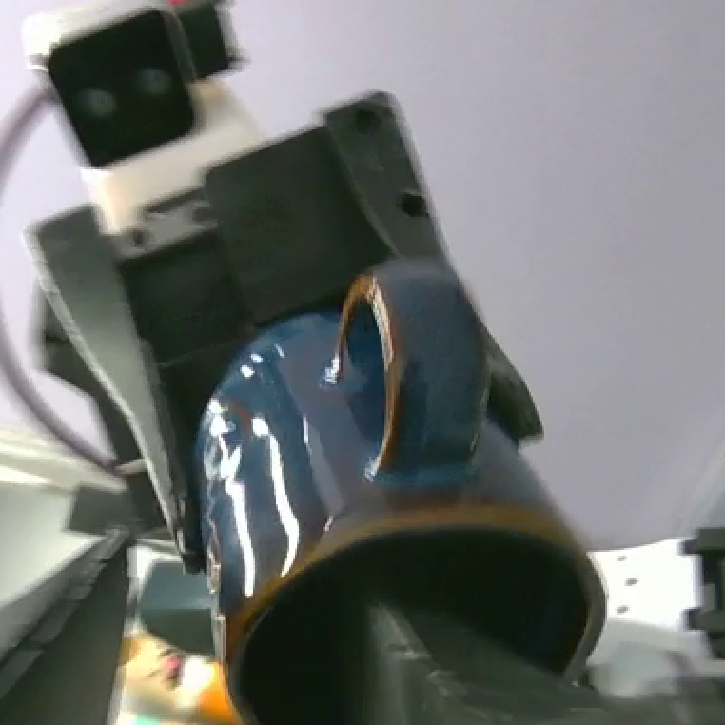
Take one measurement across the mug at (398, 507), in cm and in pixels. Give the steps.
True size ≈ 5.5 cm
Edge pixels: (213, 593), (519, 452)
Size in pixels = sqrt((519 - 213)^2 + (593 - 452)^2) = 337 px
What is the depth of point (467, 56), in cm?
56.4
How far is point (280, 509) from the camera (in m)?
0.116
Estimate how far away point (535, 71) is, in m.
0.560
